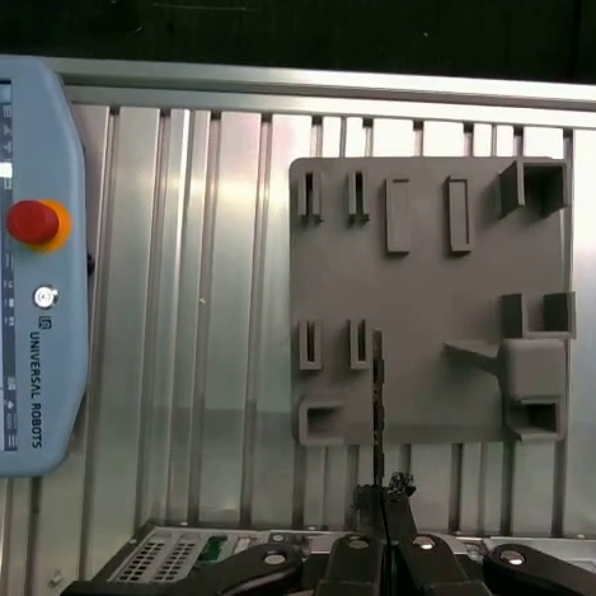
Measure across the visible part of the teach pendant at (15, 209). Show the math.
Physical span ≈ 29.1 cm
Edge pixels: (15, 57), (15, 475)
Span in the image = 475 - 57 = 418 px
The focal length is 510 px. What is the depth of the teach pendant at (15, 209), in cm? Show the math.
Distance from the camera = focal length × physical span / span in the image = 510 × 29.1 / 418 = 35.5 cm
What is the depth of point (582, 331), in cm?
38.8
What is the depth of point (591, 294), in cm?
38.9
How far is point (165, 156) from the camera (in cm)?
38.9
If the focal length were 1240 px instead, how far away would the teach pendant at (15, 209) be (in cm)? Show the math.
Distance from the camera = focal length × physical span / span in the image = 1240 × 29.1 / 418 = 86.3 cm
